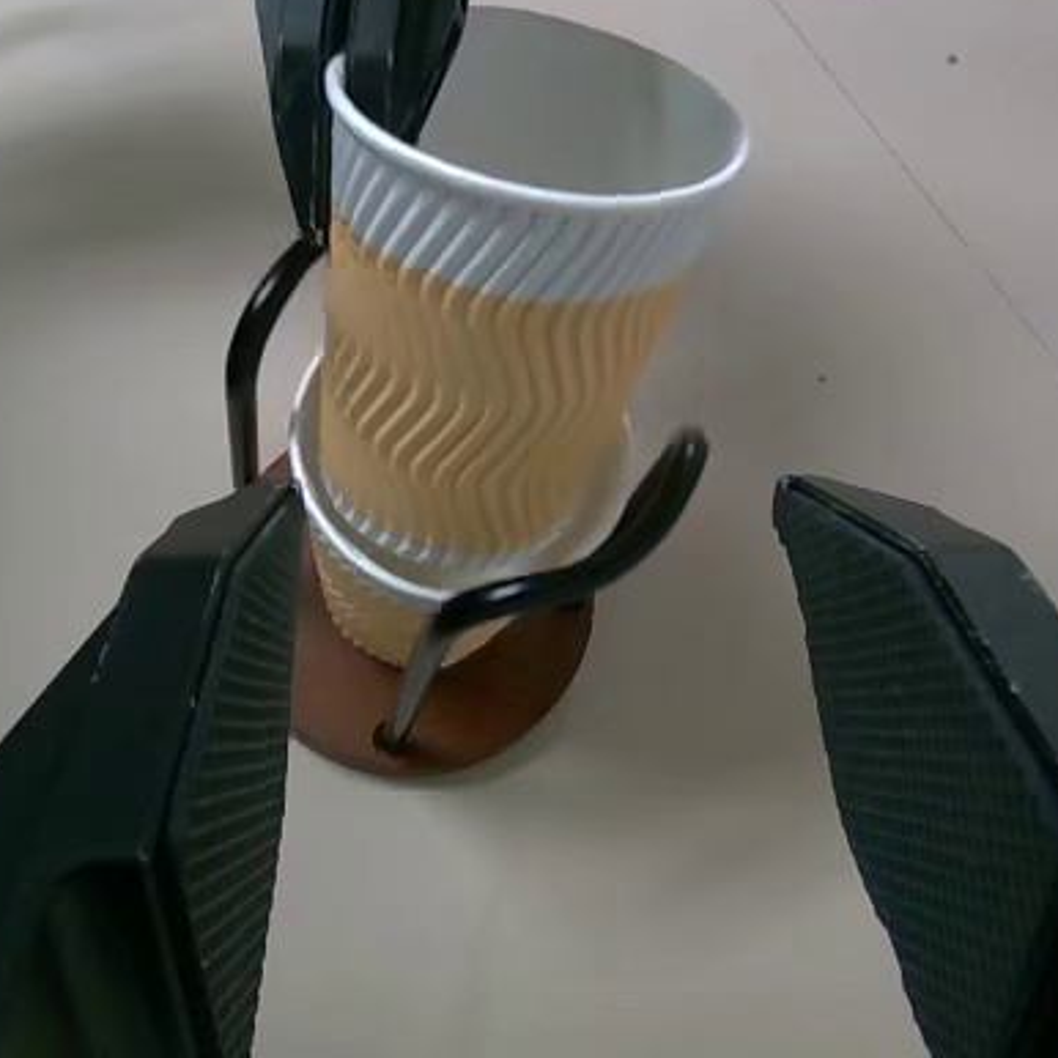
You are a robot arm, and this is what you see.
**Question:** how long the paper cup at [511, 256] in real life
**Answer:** Measured end to end, the paper cup at [511, 256] is approximately 0.100 metres.

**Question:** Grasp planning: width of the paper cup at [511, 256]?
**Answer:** Side to side, the width of the paper cup at [511, 256] is about 0.055 metres.

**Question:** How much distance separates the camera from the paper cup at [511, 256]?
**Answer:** Relative to the camera, the paper cup at [511, 256] sits at a depth of 0.151 metres.

